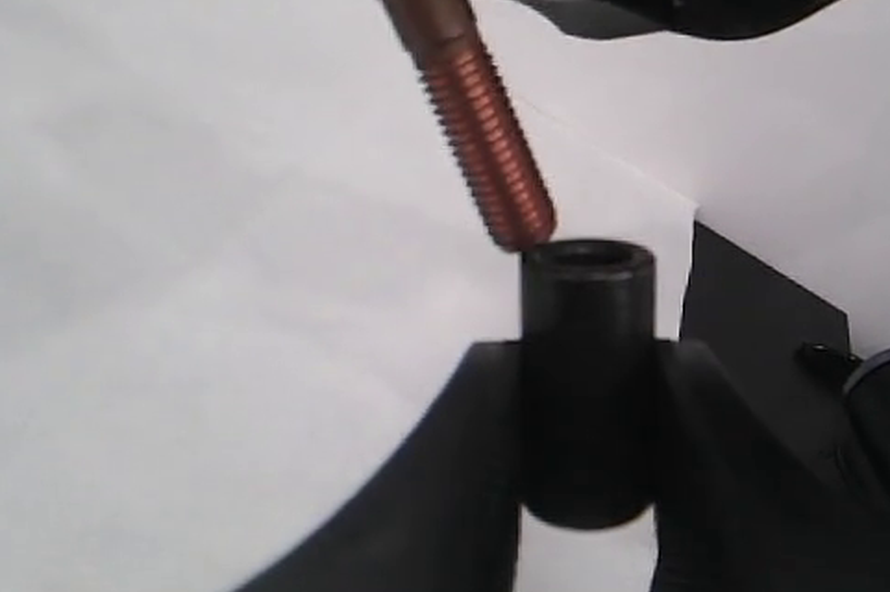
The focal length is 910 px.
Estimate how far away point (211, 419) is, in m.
0.442
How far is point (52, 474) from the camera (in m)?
0.387
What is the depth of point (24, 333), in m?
0.426
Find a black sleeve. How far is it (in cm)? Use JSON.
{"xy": [587, 380], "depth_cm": 10.5}
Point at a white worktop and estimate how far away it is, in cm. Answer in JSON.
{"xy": [187, 224], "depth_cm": 52.4}
